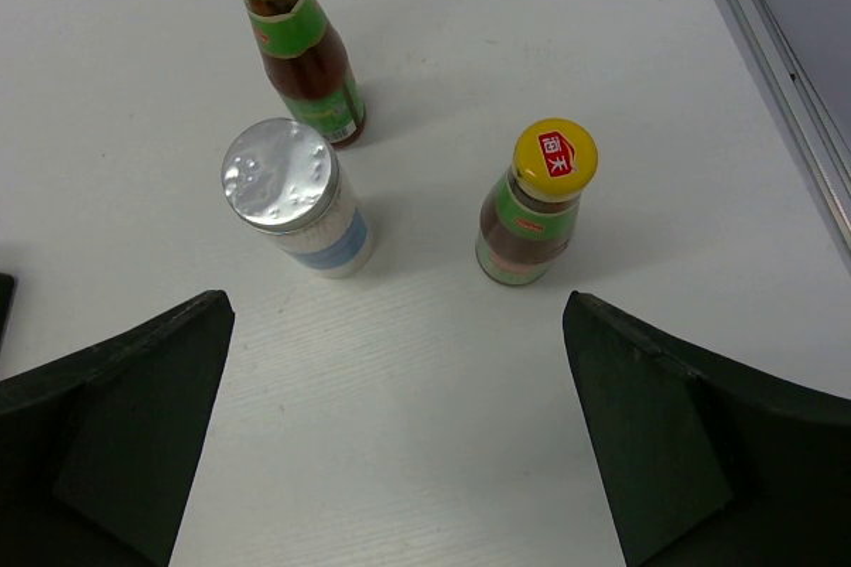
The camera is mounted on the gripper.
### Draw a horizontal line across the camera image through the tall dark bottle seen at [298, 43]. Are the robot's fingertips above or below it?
Below.

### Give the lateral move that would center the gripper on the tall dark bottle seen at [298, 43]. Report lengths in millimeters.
Left: 54 millimeters.

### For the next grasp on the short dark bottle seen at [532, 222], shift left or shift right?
Right.

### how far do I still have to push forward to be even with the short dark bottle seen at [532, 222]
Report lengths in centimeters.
Roughly 8.9 centimeters.

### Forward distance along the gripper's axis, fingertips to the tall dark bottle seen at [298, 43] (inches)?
Roughly 7.7 inches.

